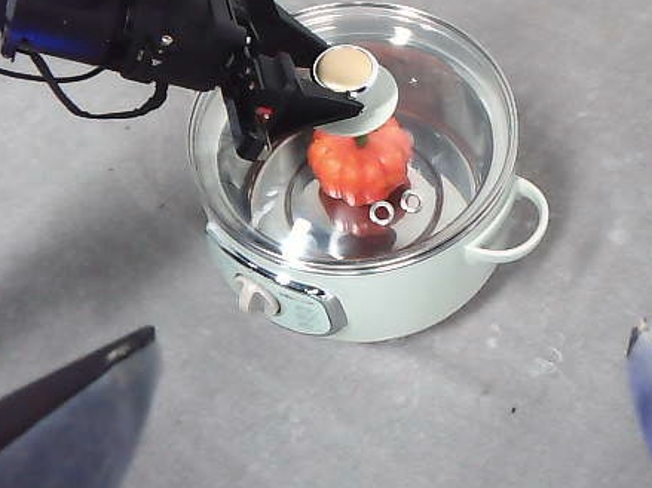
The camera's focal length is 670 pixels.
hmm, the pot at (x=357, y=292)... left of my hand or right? Looks like left.
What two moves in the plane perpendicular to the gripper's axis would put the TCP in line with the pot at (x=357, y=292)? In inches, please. Move the gripper 1.0 in left and 5.3 in down.
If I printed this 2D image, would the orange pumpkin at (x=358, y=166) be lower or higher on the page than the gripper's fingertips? In the 2D image, the orange pumpkin at (x=358, y=166) appears higher than the gripper's fingertips.
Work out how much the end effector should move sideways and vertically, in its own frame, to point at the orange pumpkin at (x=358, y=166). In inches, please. Shift 1.1 in left and 3.0 in down.
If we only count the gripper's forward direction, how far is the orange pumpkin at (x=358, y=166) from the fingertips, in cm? Approximately 37.2 cm.
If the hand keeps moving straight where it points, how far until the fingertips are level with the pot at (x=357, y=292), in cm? Something like 27.9 cm.
